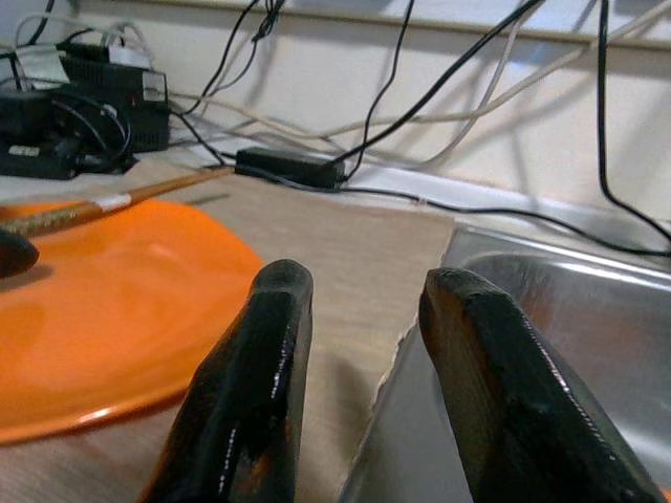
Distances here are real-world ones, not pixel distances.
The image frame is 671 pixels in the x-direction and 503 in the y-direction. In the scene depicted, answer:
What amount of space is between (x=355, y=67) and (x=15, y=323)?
466 mm

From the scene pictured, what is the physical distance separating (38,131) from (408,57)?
16.15 inches

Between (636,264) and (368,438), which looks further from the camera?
(636,264)

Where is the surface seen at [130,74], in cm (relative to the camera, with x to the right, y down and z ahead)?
(-27.0, -22.9, 55.4)

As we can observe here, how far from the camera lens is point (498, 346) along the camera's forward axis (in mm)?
65

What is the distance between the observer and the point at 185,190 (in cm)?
41.6

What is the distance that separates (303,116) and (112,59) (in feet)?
0.877

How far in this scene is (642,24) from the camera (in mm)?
361

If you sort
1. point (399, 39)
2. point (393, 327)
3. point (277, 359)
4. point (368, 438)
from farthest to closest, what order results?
point (399, 39), point (393, 327), point (368, 438), point (277, 359)

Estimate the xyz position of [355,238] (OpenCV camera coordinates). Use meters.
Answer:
(0.018, -0.008, 0.361)

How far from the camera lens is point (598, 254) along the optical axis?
0.438m

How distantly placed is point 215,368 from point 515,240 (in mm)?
419

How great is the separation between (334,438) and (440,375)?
6.8 centimetres

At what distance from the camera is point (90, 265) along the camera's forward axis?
23.4 centimetres

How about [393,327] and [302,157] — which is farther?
[302,157]

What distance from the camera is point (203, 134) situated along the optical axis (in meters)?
0.618

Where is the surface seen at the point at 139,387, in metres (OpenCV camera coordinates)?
(-0.065, 0.047, 0.140)

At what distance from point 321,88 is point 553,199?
320 mm

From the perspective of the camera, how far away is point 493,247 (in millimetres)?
407

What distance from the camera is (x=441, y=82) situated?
0.417 metres

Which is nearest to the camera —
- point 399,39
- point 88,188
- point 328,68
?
point 88,188

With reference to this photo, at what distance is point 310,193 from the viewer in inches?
20.07

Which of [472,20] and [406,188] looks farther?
[406,188]
